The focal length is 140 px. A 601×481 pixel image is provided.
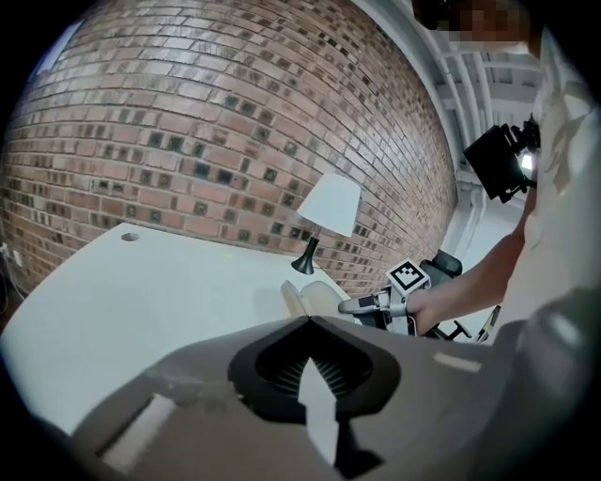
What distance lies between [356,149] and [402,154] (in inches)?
16.81

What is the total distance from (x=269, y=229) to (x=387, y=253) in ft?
3.055

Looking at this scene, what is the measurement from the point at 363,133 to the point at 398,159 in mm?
339

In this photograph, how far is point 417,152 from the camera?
0.770 meters

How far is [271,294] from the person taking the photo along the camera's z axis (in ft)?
1.141

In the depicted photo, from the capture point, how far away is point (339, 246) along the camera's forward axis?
0.752 m

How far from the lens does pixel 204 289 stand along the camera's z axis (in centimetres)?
26.0

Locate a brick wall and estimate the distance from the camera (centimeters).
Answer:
(206, 140), 33.1 centimeters

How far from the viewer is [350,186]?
1.352ft

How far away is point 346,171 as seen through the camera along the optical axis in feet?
1.940

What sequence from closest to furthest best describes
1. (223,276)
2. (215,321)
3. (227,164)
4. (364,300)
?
(215,321) → (364,300) → (223,276) → (227,164)

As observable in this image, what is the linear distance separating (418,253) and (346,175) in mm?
1469

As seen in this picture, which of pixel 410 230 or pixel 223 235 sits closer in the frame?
pixel 223 235

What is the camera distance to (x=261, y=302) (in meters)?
0.308

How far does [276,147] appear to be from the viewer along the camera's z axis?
43.6 cm

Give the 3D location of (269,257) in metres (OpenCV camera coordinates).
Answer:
(-0.136, 0.056, 0.536)

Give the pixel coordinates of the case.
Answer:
(314, 299)

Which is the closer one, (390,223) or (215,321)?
(215,321)

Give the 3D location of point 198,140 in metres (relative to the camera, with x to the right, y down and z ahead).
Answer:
(-0.327, -0.320, 0.321)
